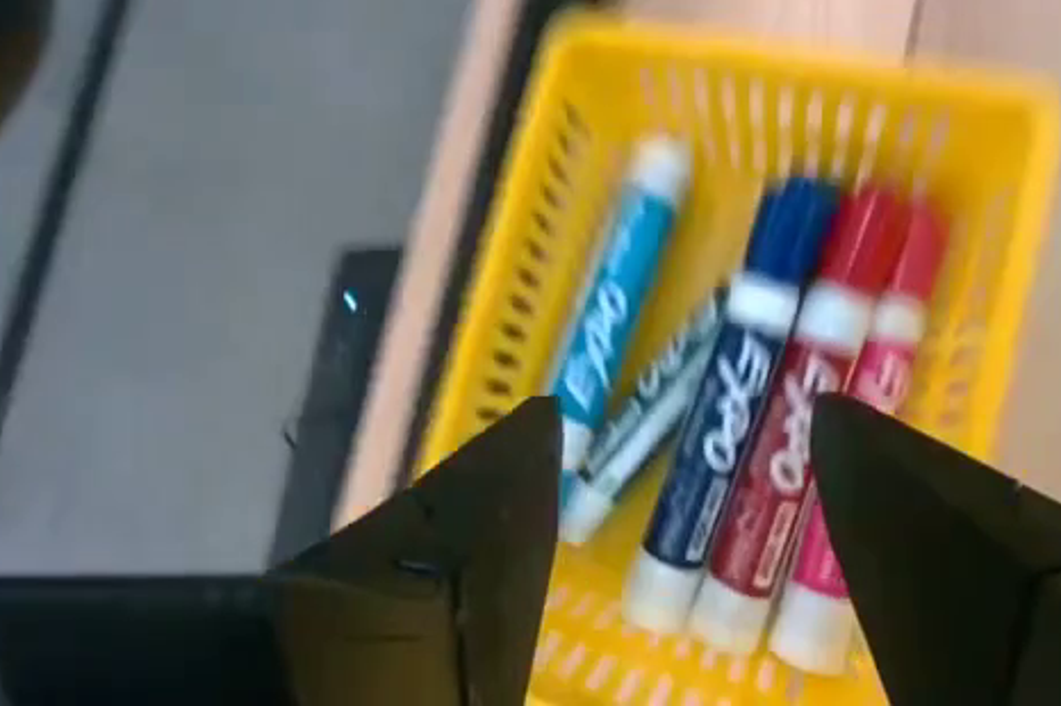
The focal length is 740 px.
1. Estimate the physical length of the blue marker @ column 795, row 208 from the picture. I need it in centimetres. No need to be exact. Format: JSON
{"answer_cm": 12}
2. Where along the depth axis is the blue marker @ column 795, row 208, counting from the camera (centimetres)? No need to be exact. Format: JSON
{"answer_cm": 18}
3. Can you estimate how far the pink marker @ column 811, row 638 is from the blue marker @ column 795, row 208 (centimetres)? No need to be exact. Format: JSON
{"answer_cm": 10}
